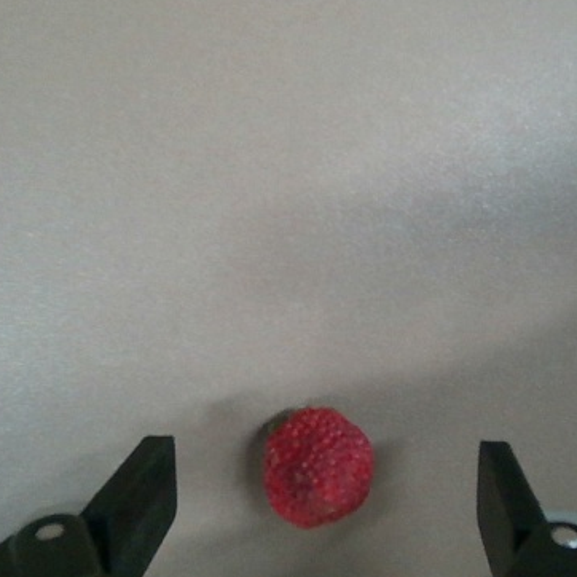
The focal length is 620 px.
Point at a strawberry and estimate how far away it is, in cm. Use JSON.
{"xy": [319, 458], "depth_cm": 16.3}
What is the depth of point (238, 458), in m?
0.182
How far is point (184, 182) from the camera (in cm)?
18.4
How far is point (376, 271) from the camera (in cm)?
19.3
